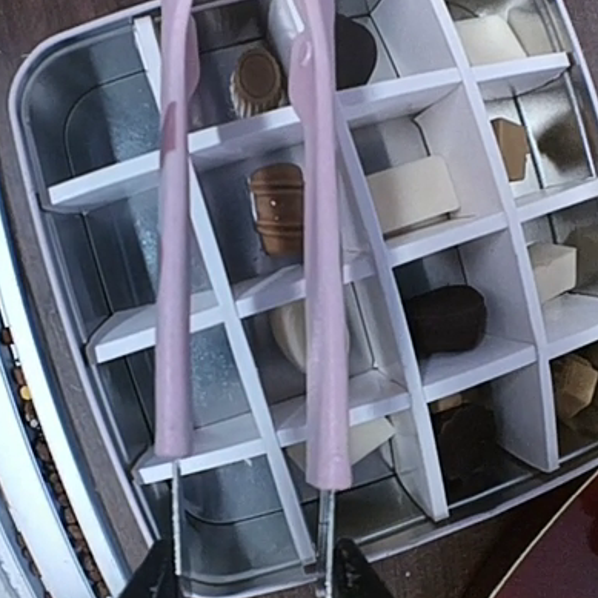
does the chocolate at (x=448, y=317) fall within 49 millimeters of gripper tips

nope

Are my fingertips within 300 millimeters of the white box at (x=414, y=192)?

yep

